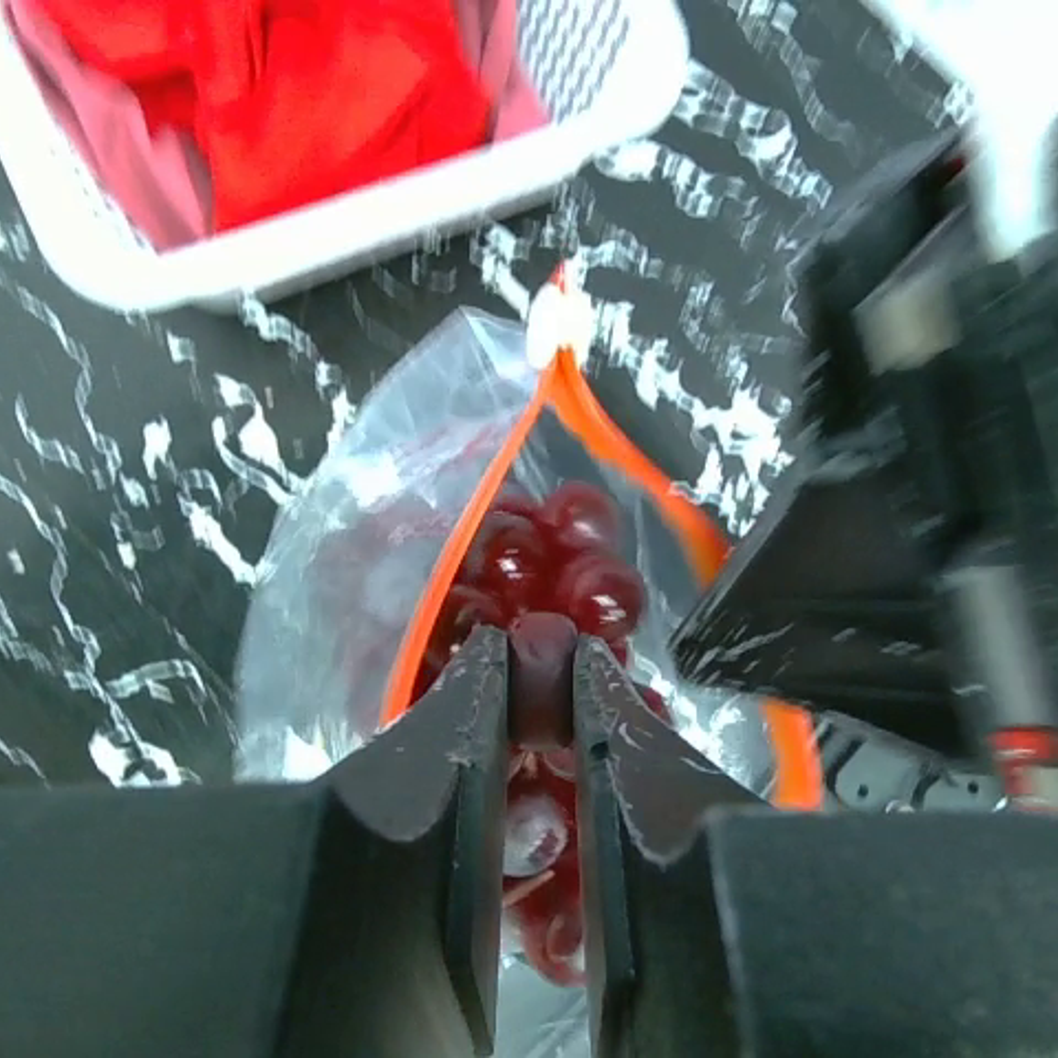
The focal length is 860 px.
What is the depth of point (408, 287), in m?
0.43
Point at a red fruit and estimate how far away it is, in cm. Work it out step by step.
Location: (578, 519)
Edges: (538, 516), (618, 516)
Apparent size = 618 - 538 = 80 px
True size ≈ 1.8 cm
Distance = focal length * true size / apparent size = 860 * 1.8 / 80 = 19.4 cm
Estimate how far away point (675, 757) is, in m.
0.09
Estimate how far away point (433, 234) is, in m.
0.43
